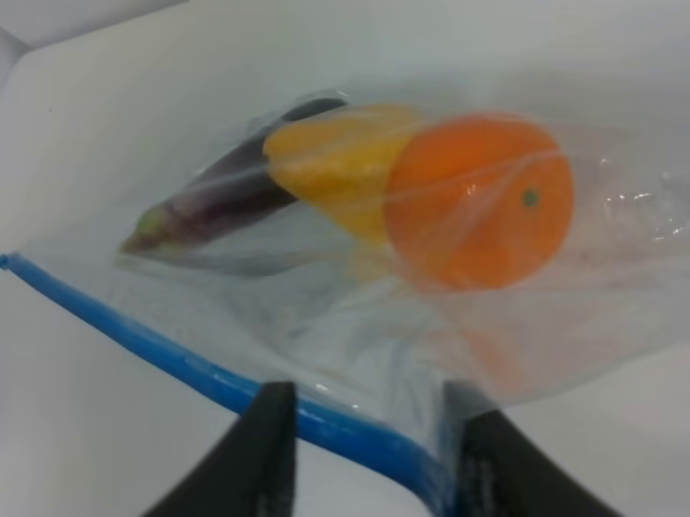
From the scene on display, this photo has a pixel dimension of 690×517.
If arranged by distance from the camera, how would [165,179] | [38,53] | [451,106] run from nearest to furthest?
[451,106], [165,179], [38,53]

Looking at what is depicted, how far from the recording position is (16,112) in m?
0.68

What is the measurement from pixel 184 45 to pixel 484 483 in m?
0.52

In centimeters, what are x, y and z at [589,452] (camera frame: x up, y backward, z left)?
(-7.4, -25.2, -9.2)

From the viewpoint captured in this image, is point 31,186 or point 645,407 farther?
point 31,186

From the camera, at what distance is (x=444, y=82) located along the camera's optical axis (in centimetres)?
36.4

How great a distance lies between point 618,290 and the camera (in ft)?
0.92

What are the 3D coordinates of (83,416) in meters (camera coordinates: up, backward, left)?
(-0.108, -0.454, 0.181)

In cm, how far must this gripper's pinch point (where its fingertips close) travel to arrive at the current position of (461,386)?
18.6

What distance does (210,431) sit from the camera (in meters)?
0.38

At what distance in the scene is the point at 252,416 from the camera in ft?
0.33

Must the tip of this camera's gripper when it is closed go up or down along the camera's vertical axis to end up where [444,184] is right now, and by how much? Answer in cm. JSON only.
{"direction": "up", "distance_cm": 6.6}

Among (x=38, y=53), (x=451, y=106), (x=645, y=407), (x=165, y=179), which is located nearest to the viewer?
(x=645, y=407)

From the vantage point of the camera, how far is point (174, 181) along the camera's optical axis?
48.0 centimetres

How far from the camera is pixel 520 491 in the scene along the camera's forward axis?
0.271ft

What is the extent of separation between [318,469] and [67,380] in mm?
245

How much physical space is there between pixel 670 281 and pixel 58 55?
0.62 meters

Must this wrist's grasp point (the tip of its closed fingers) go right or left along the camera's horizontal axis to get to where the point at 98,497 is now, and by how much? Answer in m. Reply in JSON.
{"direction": "left", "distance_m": 0.159}

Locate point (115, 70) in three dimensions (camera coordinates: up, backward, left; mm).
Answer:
(168, -590, 206)

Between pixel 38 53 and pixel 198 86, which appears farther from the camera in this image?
pixel 38 53

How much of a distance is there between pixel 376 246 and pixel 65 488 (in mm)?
274

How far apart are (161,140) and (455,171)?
281 mm

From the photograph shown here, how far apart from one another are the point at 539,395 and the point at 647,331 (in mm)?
50

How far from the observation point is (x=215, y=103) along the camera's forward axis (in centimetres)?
48.8

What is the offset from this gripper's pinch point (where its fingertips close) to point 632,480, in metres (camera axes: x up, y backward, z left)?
(-0.050, -0.119, -0.100)

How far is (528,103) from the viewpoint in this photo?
327 mm

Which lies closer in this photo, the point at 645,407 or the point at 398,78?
the point at 645,407
